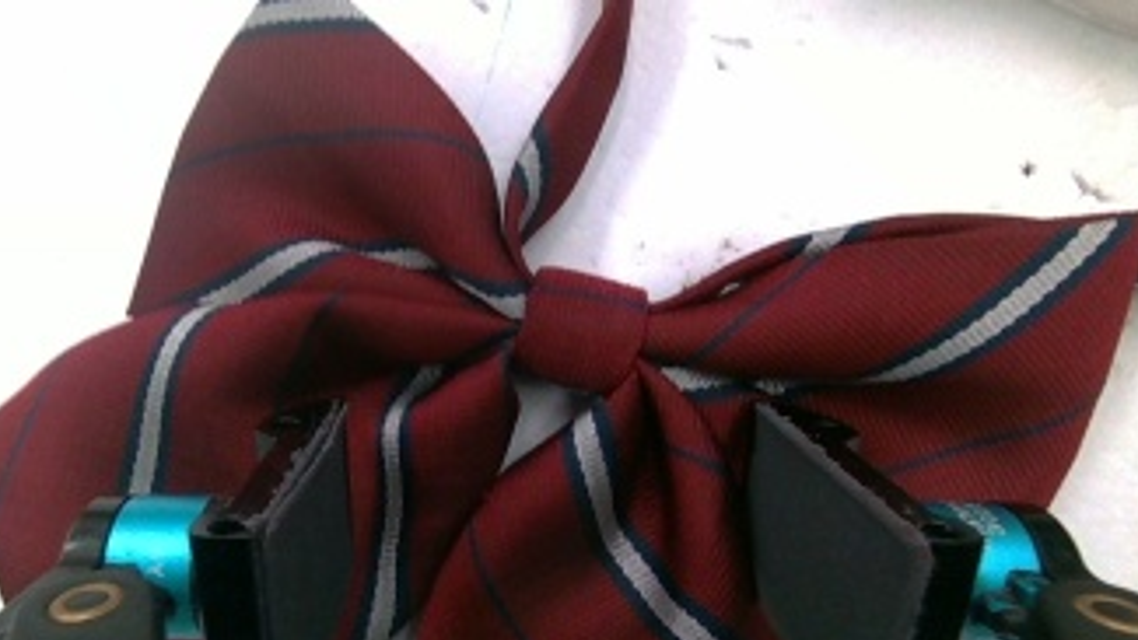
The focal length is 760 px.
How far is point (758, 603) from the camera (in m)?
0.096
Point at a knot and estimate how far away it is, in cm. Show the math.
Position in the image: (583, 330)
Edges: (525, 318), (637, 346)
Size in the image = sqrt((637 - 525)^2 + (346 - 318)^2) = 115 px
True size: about 1.5 cm
Distance = focal length * true size / size in the image = 760 * 1.5 / 115 = 9.9 cm
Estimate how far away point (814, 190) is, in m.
0.113
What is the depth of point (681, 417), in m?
0.097
